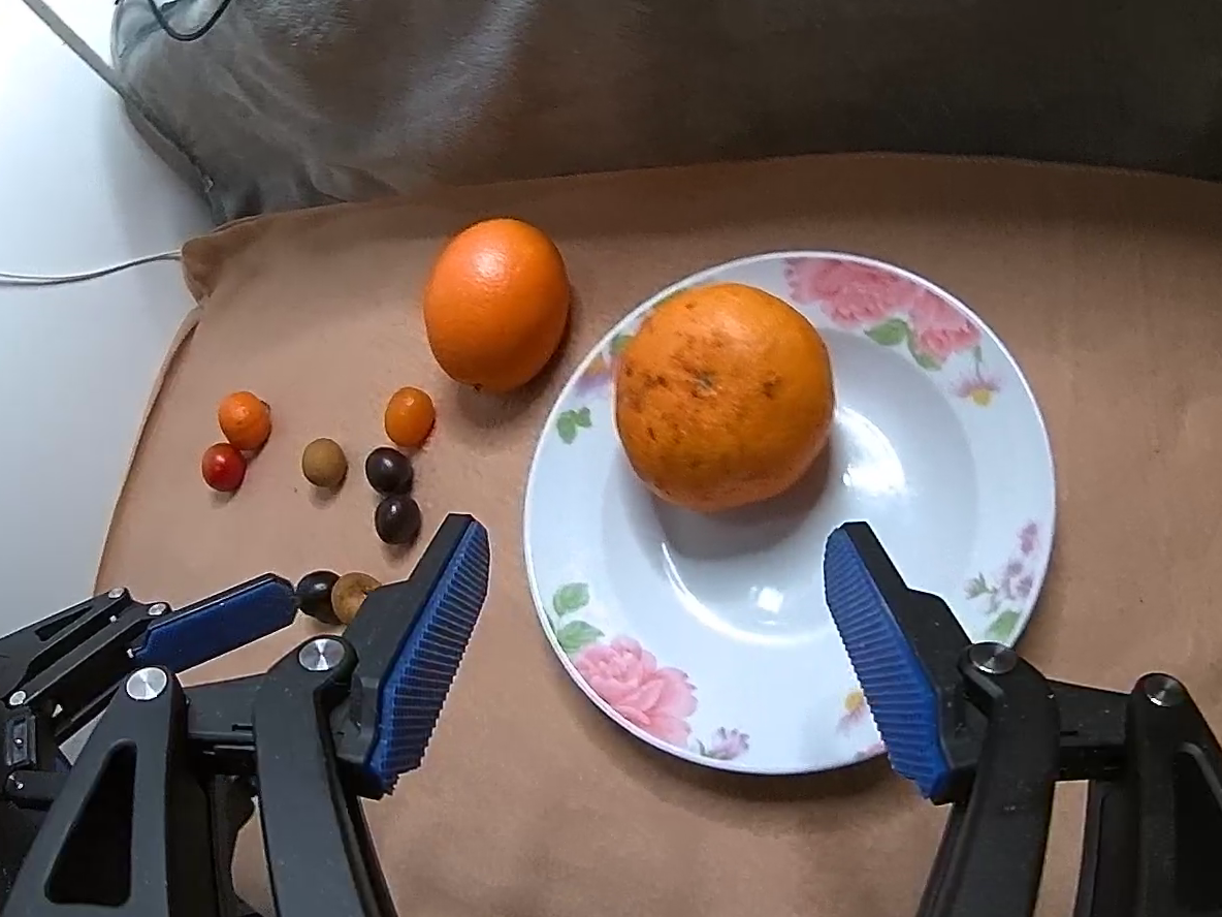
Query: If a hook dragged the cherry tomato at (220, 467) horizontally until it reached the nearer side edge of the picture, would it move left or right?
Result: Left.
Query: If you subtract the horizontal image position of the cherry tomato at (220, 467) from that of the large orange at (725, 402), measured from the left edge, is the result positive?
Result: Yes.
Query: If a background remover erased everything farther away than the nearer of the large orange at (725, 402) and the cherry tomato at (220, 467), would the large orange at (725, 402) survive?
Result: Yes.
